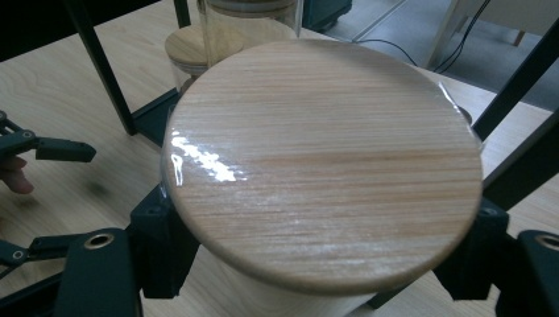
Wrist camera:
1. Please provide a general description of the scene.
A round, glossy wooden lid fills the centre of the view, held between the dark jaws of a gripper. Behind it, clear containers with wooden tops stand on a light wood-grain surface near dark frame bars. A grey floor and some dark cables are visible in the background, and part of another dark device appears at the left edge with a fingertip beside it.
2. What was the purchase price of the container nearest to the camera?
The photo cannot show its price.
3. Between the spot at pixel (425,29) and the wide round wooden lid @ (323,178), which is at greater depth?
The spot at pixel (425,29)
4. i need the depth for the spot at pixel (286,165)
0.062 meters
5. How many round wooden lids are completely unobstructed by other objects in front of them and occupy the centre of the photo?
There is one such lid.
